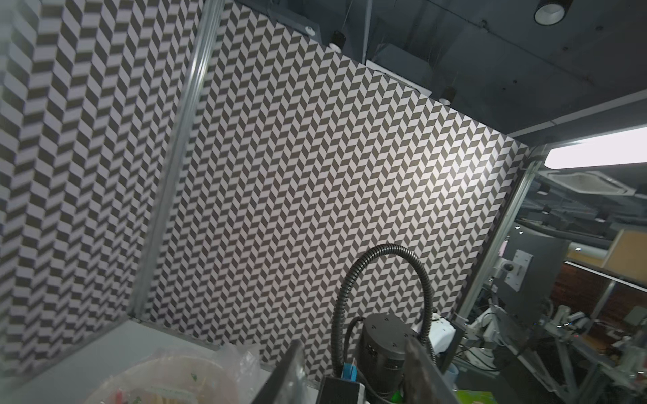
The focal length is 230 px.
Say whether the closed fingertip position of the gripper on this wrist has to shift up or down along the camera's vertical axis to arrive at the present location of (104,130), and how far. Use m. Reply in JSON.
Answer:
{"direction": "up", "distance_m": 0.209}

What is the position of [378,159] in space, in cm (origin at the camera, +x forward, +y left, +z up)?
(66.1, -10.3, 15.8)

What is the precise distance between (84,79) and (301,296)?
642 mm

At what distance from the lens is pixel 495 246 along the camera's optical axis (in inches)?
26.43

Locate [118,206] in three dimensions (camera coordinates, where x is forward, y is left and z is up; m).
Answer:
(0.527, 0.528, 0.024)

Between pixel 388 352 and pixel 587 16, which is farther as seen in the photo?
pixel 587 16

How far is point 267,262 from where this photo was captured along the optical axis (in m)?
0.702

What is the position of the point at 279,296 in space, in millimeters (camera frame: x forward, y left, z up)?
(718, 204, -235)

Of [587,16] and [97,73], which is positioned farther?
[587,16]

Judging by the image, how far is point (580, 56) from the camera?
2028 millimetres

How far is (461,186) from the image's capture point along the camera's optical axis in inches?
26.65

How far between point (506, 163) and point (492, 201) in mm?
110

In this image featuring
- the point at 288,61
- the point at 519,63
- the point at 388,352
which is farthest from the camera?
the point at 519,63

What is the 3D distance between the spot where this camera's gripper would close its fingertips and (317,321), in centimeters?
69.6

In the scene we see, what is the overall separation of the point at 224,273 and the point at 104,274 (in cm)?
26.7

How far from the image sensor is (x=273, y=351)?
0.744 meters

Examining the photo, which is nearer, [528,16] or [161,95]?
[161,95]

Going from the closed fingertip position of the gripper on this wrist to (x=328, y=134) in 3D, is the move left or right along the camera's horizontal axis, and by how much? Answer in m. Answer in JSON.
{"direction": "left", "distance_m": 0.043}

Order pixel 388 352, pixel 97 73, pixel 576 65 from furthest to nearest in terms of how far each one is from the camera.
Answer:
1. pixel 576 65
2. pixel 97 73
3. pixel 388 352

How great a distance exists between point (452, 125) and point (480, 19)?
2314 mm

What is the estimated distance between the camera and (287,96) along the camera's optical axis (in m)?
0.631

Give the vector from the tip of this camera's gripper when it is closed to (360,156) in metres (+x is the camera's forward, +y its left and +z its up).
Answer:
(0.564, -0.049, 0.218)

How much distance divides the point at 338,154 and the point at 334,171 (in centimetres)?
5.0

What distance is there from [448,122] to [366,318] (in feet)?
1.995

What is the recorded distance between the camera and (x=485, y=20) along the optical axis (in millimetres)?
2120

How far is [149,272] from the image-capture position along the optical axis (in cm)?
67.6

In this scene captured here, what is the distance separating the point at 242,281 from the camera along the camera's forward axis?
709 millimetres
